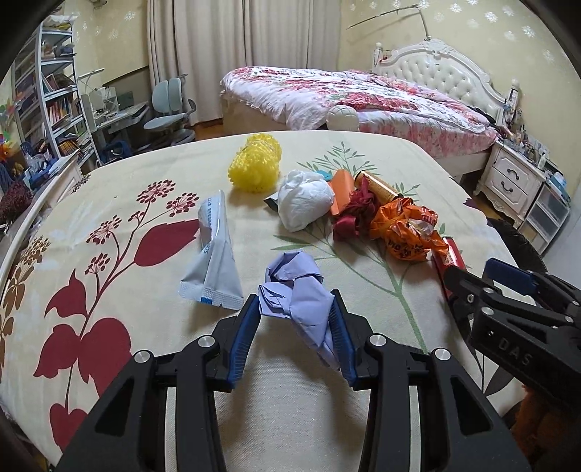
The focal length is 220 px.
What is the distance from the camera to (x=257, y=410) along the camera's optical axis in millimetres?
97

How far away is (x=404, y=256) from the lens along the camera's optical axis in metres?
0.157

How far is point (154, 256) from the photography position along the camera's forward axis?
0.567ft

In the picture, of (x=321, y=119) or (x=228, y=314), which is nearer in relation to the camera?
(x=228, y=314)

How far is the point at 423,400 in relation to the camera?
54 mm

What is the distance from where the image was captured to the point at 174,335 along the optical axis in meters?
0.125

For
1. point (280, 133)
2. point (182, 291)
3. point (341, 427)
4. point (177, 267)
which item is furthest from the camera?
point (280, 133)

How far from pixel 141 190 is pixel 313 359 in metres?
0.295

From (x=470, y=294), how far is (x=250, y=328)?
13.0 centimetres

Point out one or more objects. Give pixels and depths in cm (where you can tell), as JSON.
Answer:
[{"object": "white wad", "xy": [305, 205], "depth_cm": 17.2}, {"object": "dark red cloth", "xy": [354, 214], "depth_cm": 16.7}, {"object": "crumpled purple paper", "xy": [294, 291], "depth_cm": 11.4}, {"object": "yellow net", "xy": [255, 162]}, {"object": "orange wrapper", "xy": [407, 232], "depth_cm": 14.7}, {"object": "flat silver pouch", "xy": [214, 261], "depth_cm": 13.7}]

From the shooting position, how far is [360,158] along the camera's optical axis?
0.298 meters

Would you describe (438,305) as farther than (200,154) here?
No

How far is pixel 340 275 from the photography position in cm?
16.0

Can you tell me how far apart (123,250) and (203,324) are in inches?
5.06

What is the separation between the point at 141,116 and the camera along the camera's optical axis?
1.468 metres

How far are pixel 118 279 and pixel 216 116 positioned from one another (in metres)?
2.887

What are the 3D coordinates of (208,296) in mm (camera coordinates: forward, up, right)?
(129, -32, -51)

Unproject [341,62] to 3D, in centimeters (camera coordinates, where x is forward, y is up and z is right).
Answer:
(239.8, 266.4, 73.4)
